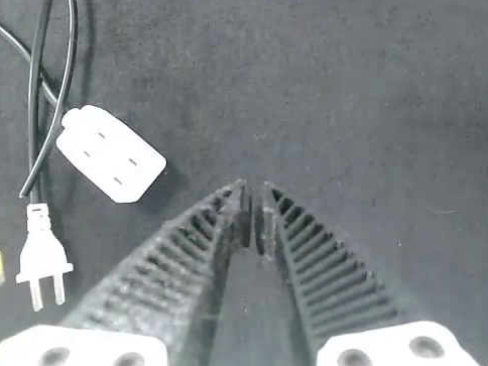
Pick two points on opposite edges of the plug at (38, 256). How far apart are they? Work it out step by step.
Actual size ≈ 2.2 cm
Edges: (21, 254), (66, 261)
Size in pixels = sqrt((66 - 21)^2 + (261 - 254)^2) = 46 px
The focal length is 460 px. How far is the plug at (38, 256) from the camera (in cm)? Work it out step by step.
Distance from the camera = focal length * actual size / size in pixels = 460 * 2.2 / 46 = 22.0 cm
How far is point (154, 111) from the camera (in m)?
0.25
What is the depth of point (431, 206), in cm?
23.5
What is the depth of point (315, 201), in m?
0.24
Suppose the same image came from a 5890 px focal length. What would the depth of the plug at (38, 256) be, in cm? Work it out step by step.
Distance from the camera = focal length * actual size / size in pixels = 5890 * 2.2 / 46 = 281.7 cm
